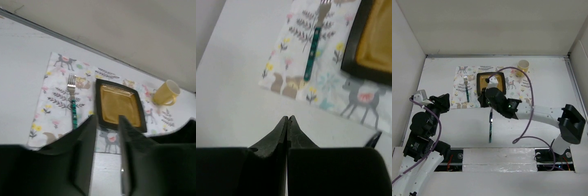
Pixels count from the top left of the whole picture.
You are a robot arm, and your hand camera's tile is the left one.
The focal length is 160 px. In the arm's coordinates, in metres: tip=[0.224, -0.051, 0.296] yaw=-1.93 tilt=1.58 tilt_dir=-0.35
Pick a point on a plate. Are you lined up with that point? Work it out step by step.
Plate: pixel (118, 107)
Where the gripper would land if it went straight down: (47, 182)
Offset right in the picture ≈ 0.183 m
Offset up in the picture ≈ 0.267 m
Picture right, in the arm's axes = (cos(yaw), sin(yaw)) = (cos(-1.93), sin(-1.93)) = (-0.352, -0.936)
Picture up, in the arm's axes = (-sin(yaw), cos(yaw)) = (0.936, -0.352)
Move = offset right × picture right + offset up × picture up = 0.183 × (-0.352, -0.936) + 0.267 × (0.936, -0.352) = (0.185, -0.265) m
New position = tip + move = (0.224, -0.051) + (0.185, -0.265) = (0.409, -0.316) m
Length of the move = √(0.185² + (-0.265)²) = 0.323 m
Lined up (within 0.02 m)? 0.323 ≥ 0.02, so no
